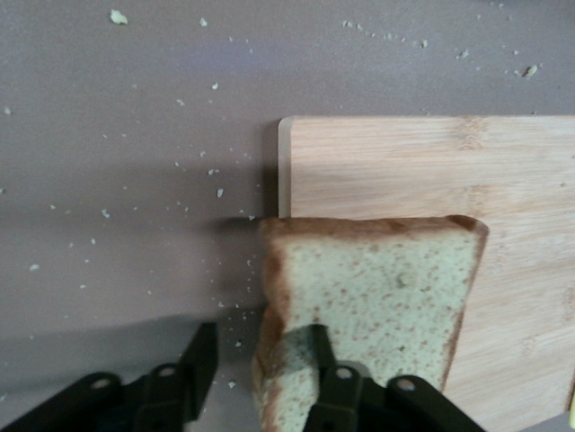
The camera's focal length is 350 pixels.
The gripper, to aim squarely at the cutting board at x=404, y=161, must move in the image up.
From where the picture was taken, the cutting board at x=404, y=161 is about 6.6 inches away.
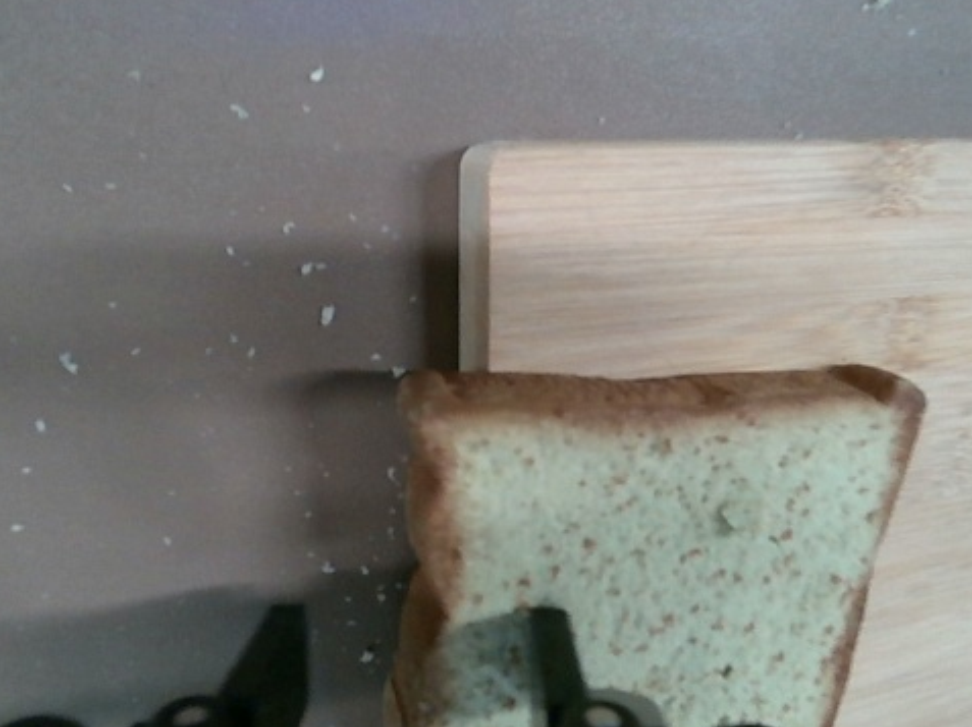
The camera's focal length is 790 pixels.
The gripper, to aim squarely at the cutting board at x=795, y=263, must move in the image up.
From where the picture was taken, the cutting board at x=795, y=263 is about 6.8 inches away.
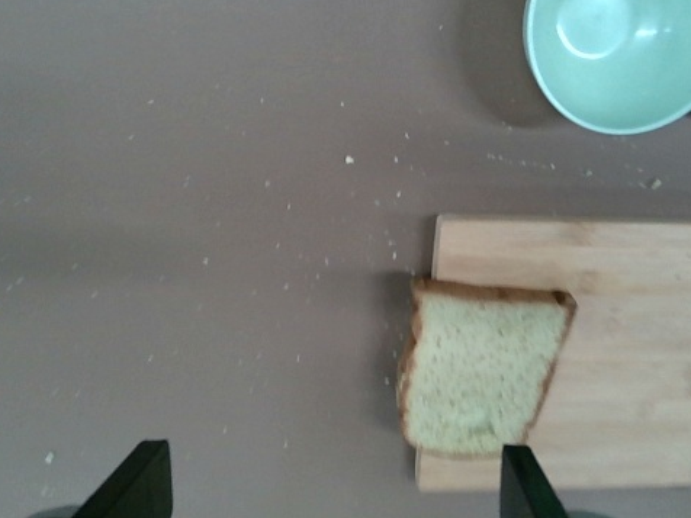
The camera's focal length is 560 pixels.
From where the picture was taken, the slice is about 15.7 inches away.
